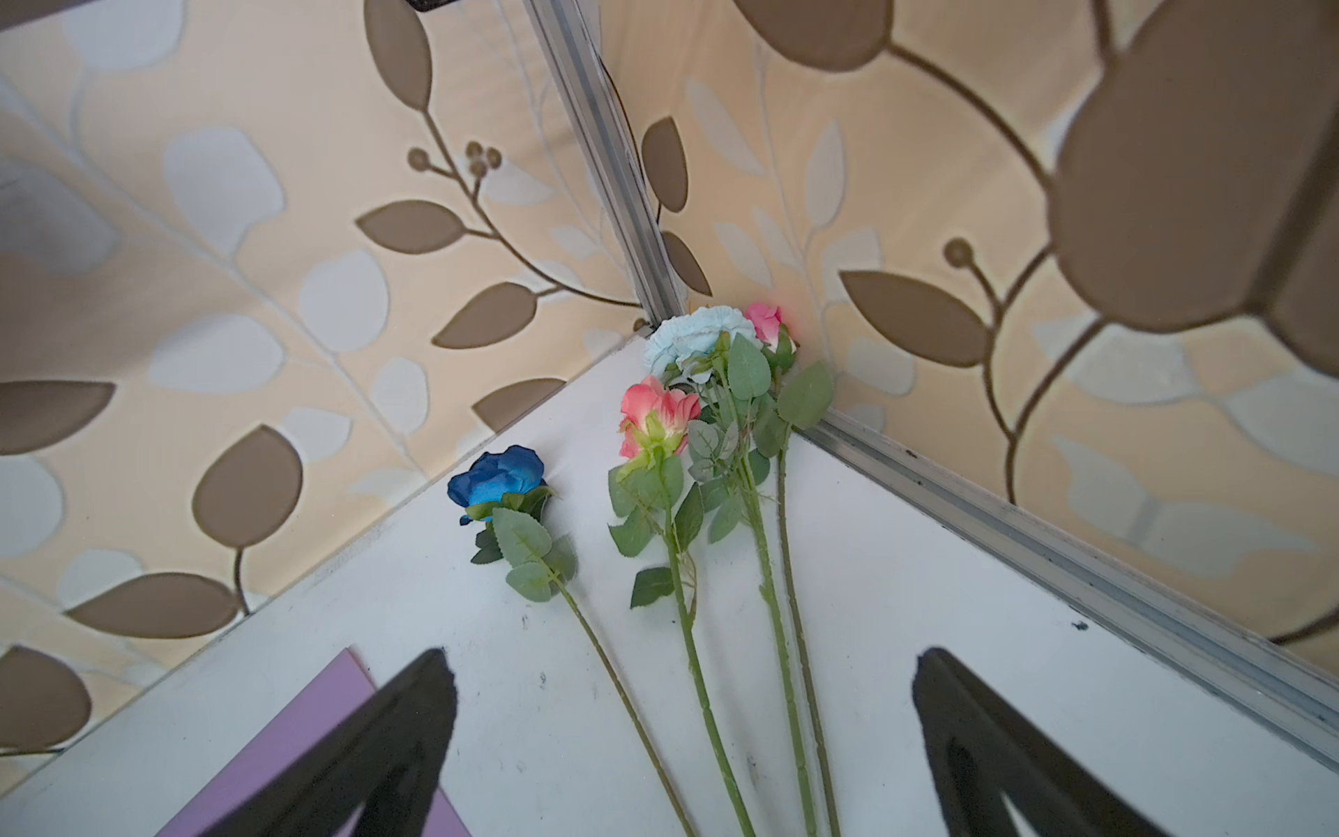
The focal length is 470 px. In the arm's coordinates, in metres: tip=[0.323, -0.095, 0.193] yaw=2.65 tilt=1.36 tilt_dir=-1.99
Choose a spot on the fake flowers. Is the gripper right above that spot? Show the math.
Fake flowers: pixel (696, 434)
Spot straight below the gripper: below the image
Offset right in the image ≈ -0.038 m
Offset up in the image ≈ 0.242 m
Image right, in the arm's axes = (cos(yaw), sin(yaw)) = (cos(2.65), sin(2.65)) = (-0.882, 0.472)
Image up, in the arm's axes = (-sin(yaw), cos(yaw)) = (-0.472, -0.882)
Move = offset right × image right + offset up × image up = -0.038 × (-0.882, 0.472) + 0.242 × (-0.472, -0.882) = (-0.081, -0.231) m
Target = tip + move = (0.323, -0.095) + (-0.081, -0.231) = (0.242, -0.326) m
Length of the move = √((-0.081)² + (-0.231)²) = 0.245 m
Lined up (within 0.02 m)? 0.245 ≥ 0.02, so no
